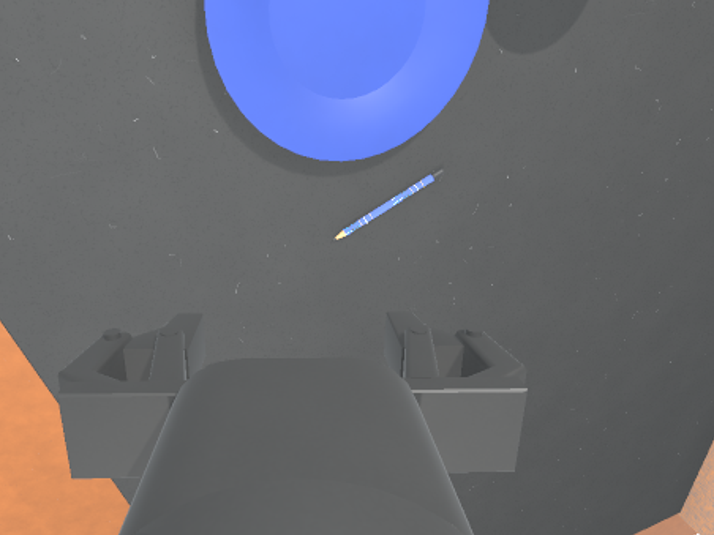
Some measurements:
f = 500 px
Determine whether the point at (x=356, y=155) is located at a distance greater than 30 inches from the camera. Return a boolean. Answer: False
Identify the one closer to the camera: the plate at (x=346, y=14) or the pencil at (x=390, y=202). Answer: plate
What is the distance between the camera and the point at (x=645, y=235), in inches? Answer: 24.7
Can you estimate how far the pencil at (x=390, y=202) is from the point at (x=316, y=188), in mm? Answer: 71
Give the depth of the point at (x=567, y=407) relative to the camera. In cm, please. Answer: 76.6
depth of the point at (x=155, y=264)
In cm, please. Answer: 39.9
